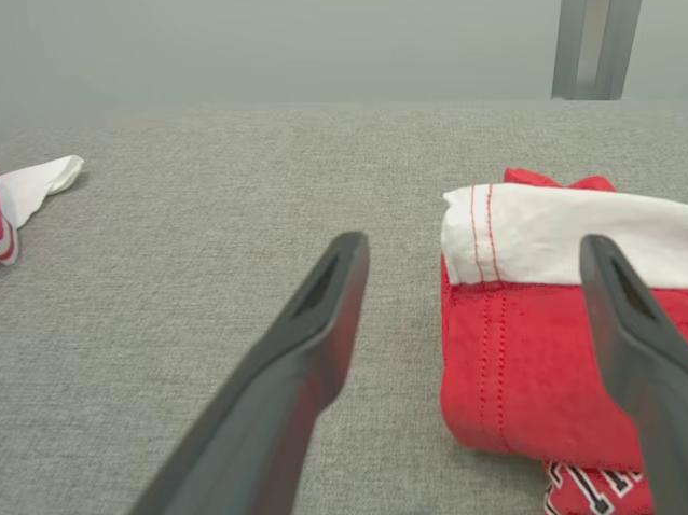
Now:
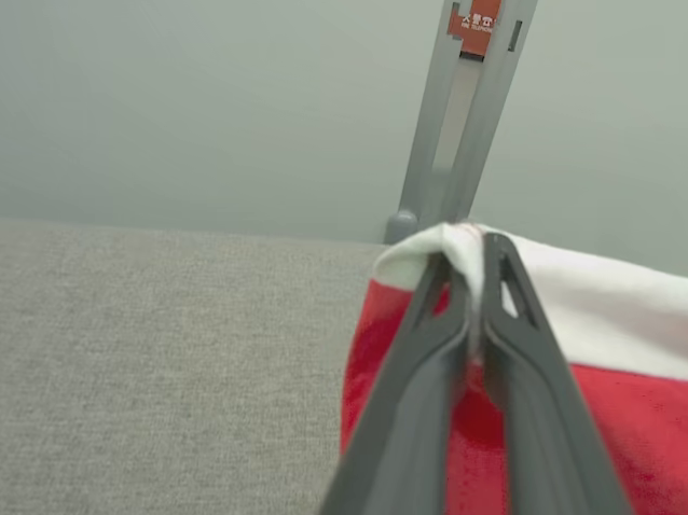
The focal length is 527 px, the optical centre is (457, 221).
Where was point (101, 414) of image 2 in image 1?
[320, 197]
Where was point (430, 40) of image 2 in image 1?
out of view
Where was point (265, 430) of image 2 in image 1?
[433, 206]
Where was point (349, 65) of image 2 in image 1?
out of view
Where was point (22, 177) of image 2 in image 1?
[245, 110]
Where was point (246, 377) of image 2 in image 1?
[417, 178]
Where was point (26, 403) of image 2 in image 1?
[272, 193]
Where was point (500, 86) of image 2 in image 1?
out of view
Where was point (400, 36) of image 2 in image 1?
out of view
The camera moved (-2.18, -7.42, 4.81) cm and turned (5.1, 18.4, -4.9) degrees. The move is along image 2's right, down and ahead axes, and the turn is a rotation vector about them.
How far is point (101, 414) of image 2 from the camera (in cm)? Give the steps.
In image 1: (320, 197)
Lens distortion: too large to triangulate
Depth by eye ~ 20.0 cm
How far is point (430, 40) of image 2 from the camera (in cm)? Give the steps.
In image 1: out of view, so can't triangulate
Depth by eye ~ 57.0 cm
